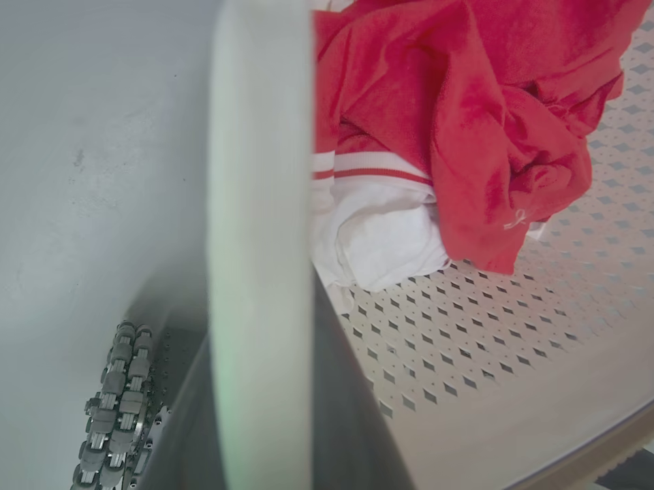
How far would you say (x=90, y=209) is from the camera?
1.197ft

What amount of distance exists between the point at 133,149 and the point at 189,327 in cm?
25.3

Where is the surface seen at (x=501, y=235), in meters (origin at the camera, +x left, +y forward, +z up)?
(-0.098, 0.200, 0.006)

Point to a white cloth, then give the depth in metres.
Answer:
[381, 237], 0.192 metres

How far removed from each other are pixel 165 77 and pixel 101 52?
0.070 meters

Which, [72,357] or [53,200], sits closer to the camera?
[53,200]

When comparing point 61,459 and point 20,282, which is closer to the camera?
point 20,282

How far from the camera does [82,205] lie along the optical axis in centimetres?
36.1

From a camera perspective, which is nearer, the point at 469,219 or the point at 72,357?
the point at 469,219

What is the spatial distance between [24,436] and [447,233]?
2.159 feet

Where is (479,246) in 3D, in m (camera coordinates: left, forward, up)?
(-0.085, 0.200, -0.001)

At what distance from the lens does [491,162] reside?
6.96 inches

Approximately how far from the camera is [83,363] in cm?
43.3

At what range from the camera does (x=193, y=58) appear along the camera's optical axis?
0.348 meters

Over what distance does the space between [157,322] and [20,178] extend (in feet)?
0.795

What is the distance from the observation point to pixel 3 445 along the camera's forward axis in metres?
0.440

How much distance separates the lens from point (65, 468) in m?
0.494

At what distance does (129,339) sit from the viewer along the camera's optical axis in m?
0.386
